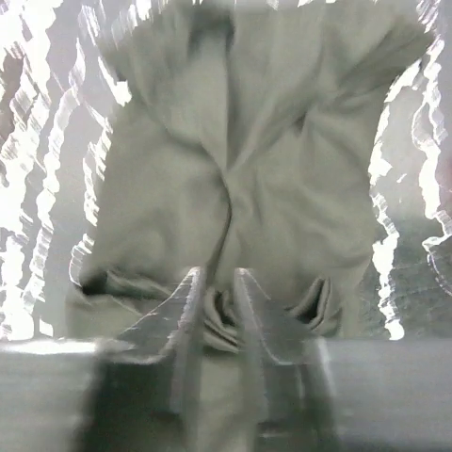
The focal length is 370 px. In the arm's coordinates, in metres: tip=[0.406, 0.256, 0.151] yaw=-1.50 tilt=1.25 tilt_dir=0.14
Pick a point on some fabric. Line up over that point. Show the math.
Fabric: at (240, 153)
Going straight down, the gripper lands at: (254, 320)
Offset right in the image ~ -0.006 m
Offset up in the image ~ 0.138 m
Image right, in the arm's axes = (cos(yaw), sin(yaw)) = (cos(-1.50), sin(-1.50)) = (0.071, -0.997)
Image up, in the arm's axes = (-sin(yaw), cos(yaw)) = (0.997, 0.071)
Move = offset right * image right + offset up * image up = -0.006 * (0.071, -0.997) + 0.138 * (0.997, 0.071) = (0.137, 0.016) m
Target = tip + move = (0.406, 0.256) + (0.137, 0.016) = (0.543, 0.272) m
Distance to move = sqrt(0.137**2 + 0.016**2) = 0.138 m
Already lined up (within 0.02 m)? 0.138 >= 0.02, so no
